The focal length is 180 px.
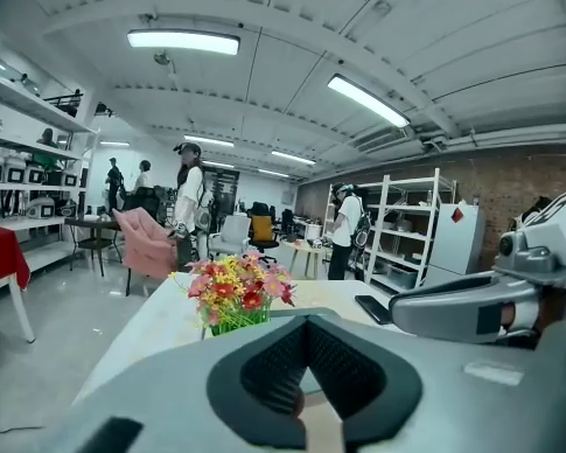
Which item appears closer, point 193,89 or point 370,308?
point 370,308

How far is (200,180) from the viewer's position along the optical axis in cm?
155.0

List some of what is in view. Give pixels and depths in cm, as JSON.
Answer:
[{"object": "flower", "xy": [236, 287], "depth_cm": 22.4}]

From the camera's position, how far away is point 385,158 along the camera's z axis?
10.881 ft

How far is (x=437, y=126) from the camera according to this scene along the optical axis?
6.538ft

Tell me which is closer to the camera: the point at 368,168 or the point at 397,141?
the point at 397,141

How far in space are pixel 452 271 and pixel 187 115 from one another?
5479 mm

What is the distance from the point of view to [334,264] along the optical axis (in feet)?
6.050

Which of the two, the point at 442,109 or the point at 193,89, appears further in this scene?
the point at 193,89

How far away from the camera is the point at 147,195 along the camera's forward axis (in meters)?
2.706

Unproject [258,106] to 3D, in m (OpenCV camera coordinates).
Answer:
(-0.478, -2.156, 2.863)

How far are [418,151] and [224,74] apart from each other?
3.412m

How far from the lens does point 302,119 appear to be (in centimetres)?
308.0

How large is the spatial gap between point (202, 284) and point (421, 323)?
234mm

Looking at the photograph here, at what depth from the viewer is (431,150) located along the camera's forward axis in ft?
7.565

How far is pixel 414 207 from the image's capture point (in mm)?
2156

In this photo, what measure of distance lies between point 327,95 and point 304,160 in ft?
7.108

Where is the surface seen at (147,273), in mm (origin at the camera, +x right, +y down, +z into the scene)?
(-1369, 460, 1539)
